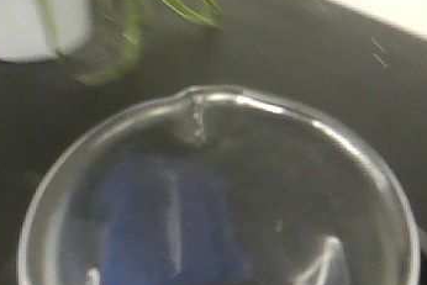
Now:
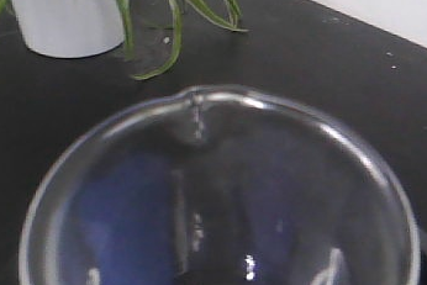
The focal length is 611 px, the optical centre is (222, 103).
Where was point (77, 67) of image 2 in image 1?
[29, 67]
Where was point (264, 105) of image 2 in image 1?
moved
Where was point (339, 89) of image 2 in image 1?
[313, 84]
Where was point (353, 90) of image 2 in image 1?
[329, 85]
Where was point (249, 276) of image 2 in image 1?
moved
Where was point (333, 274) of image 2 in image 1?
moved
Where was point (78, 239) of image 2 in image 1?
on the gripper
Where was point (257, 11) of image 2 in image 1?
[237, 2]
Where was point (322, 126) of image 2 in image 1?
moved
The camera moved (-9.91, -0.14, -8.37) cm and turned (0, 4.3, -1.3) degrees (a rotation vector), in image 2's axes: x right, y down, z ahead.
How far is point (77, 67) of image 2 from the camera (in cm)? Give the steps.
Same point in image 1: (29, 67)
Lens distortion: small
With the camera's turn undone = (29, 67) rotated by (0, -4.3, 1.3) degrees = (-22, 61)
Parallax in x = -22 - 77 = -99 px
Pixels from centre = -22 - 222 = -244 px
Depth = (focal length * move right - pixels from centre * move ahead) / parallax = (611 * (-9.91) - (-244) * (-8.37)) / (-99) = (-6055.01 - 2042.28) / (-99) = -8097.29 / (-99) = 81.8 cm
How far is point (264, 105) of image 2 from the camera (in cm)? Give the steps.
Same point in image 1: it moved, so can't triangulate
Estimated depth ≈ 11.5 cm
